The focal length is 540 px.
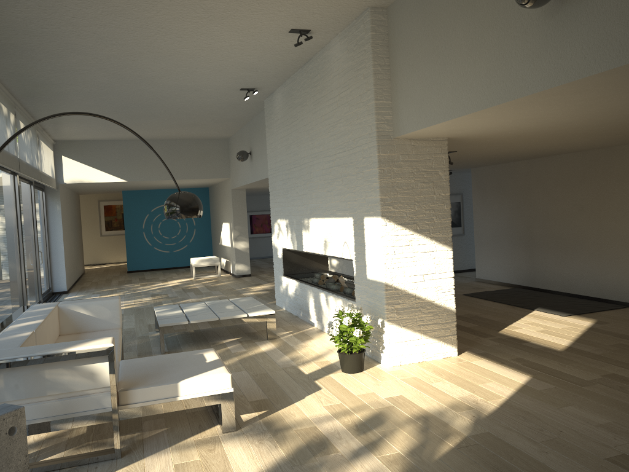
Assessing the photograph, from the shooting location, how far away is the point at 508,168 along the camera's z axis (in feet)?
27.8

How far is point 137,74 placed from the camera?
6.24 m

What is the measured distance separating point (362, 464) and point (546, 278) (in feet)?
19.2

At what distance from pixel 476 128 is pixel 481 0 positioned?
1123 mm

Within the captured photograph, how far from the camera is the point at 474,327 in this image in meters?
5.98

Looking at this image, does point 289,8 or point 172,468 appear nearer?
point 172,468

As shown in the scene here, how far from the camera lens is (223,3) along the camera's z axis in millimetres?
4324

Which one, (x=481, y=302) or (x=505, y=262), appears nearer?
(x=481, y=302)

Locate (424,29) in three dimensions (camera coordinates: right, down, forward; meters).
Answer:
(0.82, -1.49, 4.06)

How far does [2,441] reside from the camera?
103 inches

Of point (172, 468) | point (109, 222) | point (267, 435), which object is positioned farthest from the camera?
point (109, 222)

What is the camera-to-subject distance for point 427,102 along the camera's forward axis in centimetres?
410

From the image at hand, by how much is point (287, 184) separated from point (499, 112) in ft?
12.8

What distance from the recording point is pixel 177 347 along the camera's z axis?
5.81m

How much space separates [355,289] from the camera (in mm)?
5230

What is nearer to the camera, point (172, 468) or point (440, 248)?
point (172, 468)

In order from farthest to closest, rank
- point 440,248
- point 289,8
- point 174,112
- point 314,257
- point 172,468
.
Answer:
point 174,112, point 314,257, point 440,248, point 289,8, point 172,468

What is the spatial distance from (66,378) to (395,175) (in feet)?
9.60

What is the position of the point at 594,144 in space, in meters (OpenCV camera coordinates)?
(3.24, -0.97, 6.29)

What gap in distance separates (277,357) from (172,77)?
3565mm

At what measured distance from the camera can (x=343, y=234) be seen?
542 cm

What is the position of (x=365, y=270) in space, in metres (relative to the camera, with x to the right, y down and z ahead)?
(0.47, 0.37, 4.96)

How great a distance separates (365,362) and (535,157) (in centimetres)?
455
